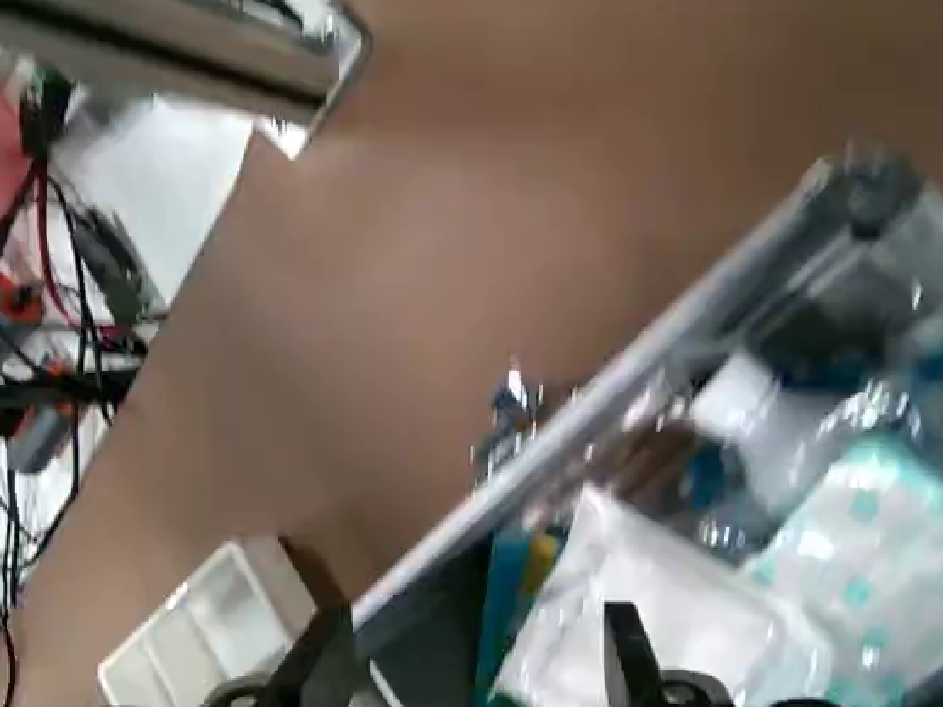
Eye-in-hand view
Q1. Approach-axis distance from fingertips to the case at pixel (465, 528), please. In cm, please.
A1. 5.8 centimetres

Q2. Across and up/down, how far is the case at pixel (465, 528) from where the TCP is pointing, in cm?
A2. 0.9 centimetres left; 0.5 centimetres up

